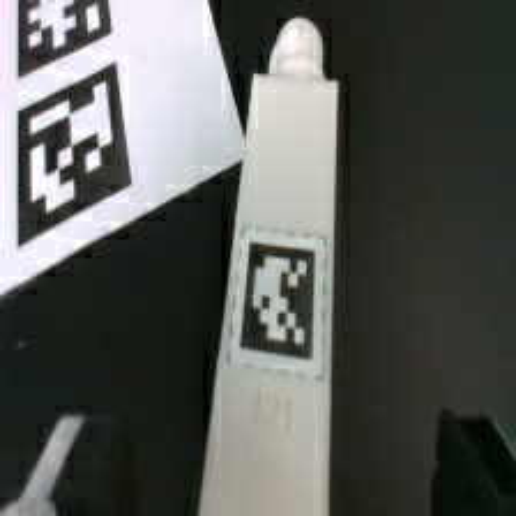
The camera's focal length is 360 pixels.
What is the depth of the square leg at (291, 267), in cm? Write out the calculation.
True size ≈ 3.0 cm
Edges: (230, 266), (332, 269)
Size in the image = √((332 − 230)² + (269 − 266)²) = 102 px
Depth = focal length × true size / size in the image = 360 × 3.0 / 102 = 10.6 cm
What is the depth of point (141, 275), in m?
0.144
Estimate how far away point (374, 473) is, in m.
0.116
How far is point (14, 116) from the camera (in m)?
0.176
